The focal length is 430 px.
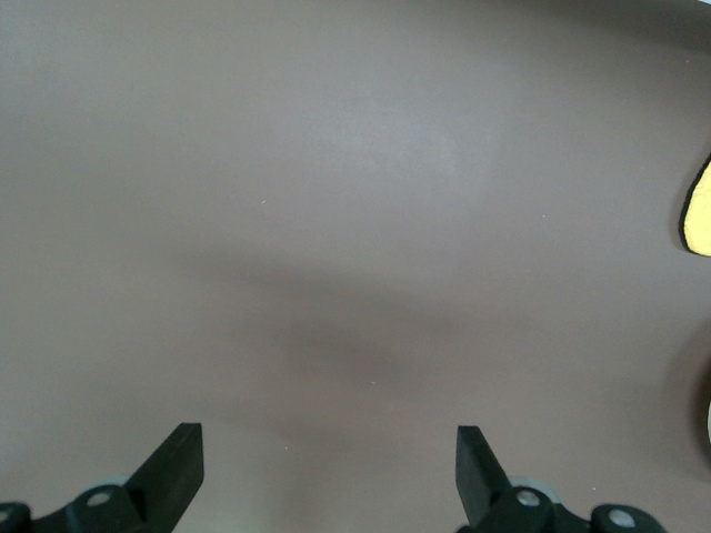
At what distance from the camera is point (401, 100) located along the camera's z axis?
546mm

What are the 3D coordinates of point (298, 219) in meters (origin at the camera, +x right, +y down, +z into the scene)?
(-0.081, -0.070, 0.575)

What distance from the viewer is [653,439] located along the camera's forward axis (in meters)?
0.616

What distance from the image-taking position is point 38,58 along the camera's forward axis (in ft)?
1.807

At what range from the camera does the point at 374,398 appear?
615 millimetres

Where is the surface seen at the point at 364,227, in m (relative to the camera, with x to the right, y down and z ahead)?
(0.008, -0.059, 0.574)

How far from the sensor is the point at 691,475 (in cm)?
62.3

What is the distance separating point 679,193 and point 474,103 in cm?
29.3

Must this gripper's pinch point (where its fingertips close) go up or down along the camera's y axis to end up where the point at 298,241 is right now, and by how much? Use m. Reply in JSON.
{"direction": "up", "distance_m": 0.102}

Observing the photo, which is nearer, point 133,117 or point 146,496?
point 146,496

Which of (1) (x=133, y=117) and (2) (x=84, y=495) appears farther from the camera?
(1) (x=133, y=117)

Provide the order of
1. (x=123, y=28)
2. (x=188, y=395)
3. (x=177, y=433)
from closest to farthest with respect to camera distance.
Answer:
1. (x=177, y=433)
2. (x=123, y=28)
3. (x=188, y=395)

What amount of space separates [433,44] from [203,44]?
0.953ft

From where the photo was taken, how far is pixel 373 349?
0.602 meters

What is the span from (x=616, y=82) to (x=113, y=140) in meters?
0.651

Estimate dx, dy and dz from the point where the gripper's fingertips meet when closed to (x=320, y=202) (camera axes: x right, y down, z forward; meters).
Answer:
(-0.041, -0.153, 0.406)

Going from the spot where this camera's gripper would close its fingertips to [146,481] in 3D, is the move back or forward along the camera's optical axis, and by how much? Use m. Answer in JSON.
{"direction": "back", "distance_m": 0.049}

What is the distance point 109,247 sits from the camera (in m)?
0.591

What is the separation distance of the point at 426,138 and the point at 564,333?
1.075 ft

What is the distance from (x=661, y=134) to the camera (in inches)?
21.40

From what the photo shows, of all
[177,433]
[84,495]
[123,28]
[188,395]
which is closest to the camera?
[84,495]

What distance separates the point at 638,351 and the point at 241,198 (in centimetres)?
58.4

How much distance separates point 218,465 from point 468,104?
24.46 inches

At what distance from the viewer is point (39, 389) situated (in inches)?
24.82

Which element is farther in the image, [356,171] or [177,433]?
[356,171]

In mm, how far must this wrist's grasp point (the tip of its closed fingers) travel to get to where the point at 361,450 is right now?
508

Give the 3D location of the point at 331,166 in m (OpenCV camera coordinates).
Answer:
(-0.036, -0.138, 0.562)
